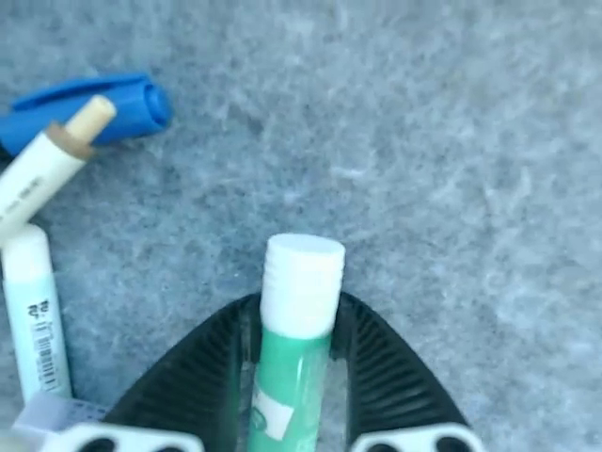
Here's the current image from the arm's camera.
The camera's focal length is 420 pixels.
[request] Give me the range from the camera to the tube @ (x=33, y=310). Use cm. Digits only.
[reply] 11.5
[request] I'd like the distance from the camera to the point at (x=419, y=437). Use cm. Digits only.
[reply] 7.6
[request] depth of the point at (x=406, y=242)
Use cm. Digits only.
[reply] 11.5
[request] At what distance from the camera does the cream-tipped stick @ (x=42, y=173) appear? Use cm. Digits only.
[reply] 9.5
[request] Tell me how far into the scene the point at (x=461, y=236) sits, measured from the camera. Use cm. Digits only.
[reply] 11.4
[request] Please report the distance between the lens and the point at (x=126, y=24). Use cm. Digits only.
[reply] 11.0
